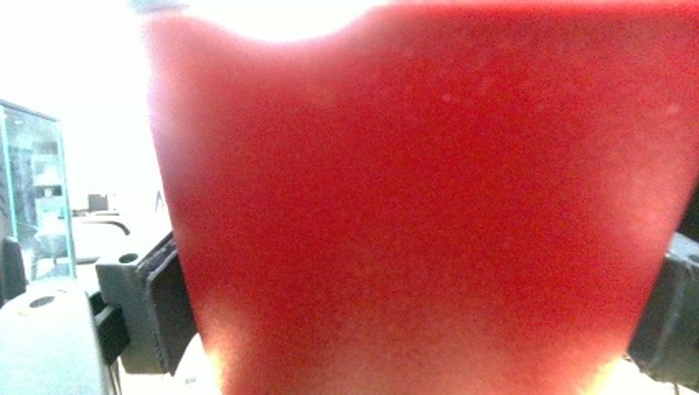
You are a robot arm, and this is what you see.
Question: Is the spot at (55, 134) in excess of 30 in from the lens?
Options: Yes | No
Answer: Yes

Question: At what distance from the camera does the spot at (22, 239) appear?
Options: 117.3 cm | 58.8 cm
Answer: 117.3 cm

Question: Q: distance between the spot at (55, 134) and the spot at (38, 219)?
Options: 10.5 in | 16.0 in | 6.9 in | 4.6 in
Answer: 16.0 in

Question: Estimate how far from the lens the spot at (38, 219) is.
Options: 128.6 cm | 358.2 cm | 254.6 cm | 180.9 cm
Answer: 128.6 cm

